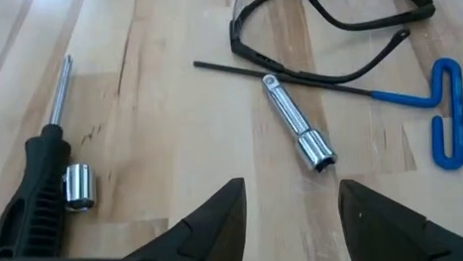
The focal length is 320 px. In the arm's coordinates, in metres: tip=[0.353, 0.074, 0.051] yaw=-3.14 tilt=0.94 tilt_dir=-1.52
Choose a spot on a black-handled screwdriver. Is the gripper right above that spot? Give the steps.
Black-handled screwdriver: at (34, 202)
Spot straight below the gripper: (292, 241)
Error right in the image: about -0.122 m
Error up in the image: about 0.012 m
Image right, in the arm's axes = (cos(yaw), sin(yaw)) = (cos(-3.14), sin(-3.14)) = (-1.000, -0.002)
Image up, in the arm's axes = (-sin(yaw), cos(yaw)) = (0.002, -1.000)
Move = error right * image right + error up * image up = -0.122 * (-1.000, -0.002) + 0.012 * (0.002, -1.000) = (0.122, -0.012) m
Goal = tip + move = (0.353, 0.074) + (0.122, -0.012) = (0.475, 0.062) m
Length of the move = sqrt(0.122^2 + (-0.012)^2) = 0.123 m
Lined up (within 0.02 m)? 0.123 >= 0.02, so no
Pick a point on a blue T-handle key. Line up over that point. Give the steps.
Blue T-handle key: at (457, 113)
Spot straight below the gripper: (292, 241)
Error right in the image: about 0.099 m
Error up in the image: about 0.070 m
Image right, in the arm's axes = (cos(yaw), sin(yaw)) = (cos(-3.14), sin(-3.14)) = (-1.000, -0.002)
Image up, in the arm's axes = (-sin(yaw), cos(yaw)) = (0.002, -1.000)
Move = error right * image right + error up * image up = 0.099 * (-1.000, -0.002) + 0.070 * (0.002, -1.000) = (-0.099, -0.070) m
Goal = tip + move = (0.353, 0.074) + (-0.099, -0.070) = (0.254, 0.004) m
Length of the move = sqrt((-0.099)^2 + (-0.070)^2) = 0.121 m
Already lined up (within 0.02 m)? 0.121 >= 0.02, so no
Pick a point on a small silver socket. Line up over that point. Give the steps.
Small silver socket: at (78, 187)
Spot straight below the gripper: (292, 241)
Error right in the image: about -0.108 m
Error up in the image: about 0.024 m
Image right, in the arm's axes = (cos(yaw), sin(yaw)) = (cos(-3.14), sin(-3.14)) = (-1.000, -0.002)
Image up, in the arm's axes = (-sin(yaw), cos(yaw)) = (0.002, -1.000)
Move = error right * image right + error up * image up = -0.108 * (-1.000, -0.002) + 0.024 * (0.002, -1.000) = (0.108, -0.024) m
Goal = tip + move = (0.353, 0.074) + (0.108, -0.024) = (0.461, 0.050) m
Length of the move = sqrt(0.108^2 + (-0.024)^2) = 0.111 m
Already lined up (within 0.02 m)? 0.111 >= 0.02, so no
